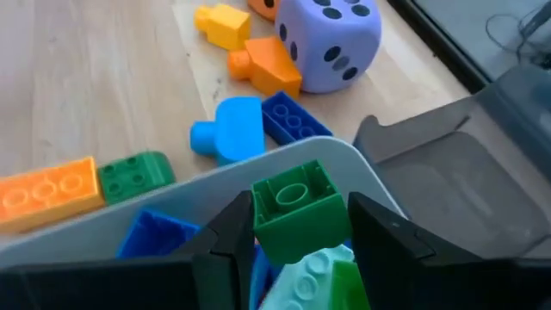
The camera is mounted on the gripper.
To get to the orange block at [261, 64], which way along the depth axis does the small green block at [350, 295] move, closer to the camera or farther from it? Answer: farther
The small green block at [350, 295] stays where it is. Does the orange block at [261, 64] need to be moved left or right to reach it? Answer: right
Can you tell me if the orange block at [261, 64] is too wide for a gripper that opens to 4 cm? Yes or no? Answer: Yes
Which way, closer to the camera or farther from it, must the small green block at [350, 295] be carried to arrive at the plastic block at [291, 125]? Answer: farther
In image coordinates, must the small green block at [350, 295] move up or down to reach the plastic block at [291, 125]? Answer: up
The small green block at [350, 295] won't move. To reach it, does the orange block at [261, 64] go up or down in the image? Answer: down
